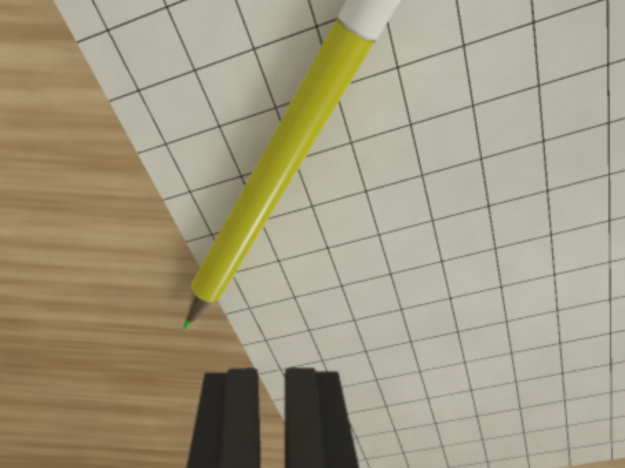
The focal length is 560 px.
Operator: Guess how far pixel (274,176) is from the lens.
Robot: Approximately 17.5 cm.
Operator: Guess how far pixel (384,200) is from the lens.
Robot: Approximately 19.6 cm.
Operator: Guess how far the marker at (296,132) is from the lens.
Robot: Approximately 16.7 cm.
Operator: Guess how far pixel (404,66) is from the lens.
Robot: Approximately 17.0 cm.
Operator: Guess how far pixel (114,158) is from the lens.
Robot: Approximately 18.5 cm.
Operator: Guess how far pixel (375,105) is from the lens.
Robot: Approximately 17.6 cm.
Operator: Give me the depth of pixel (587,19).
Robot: It's about 16.4 cm away.
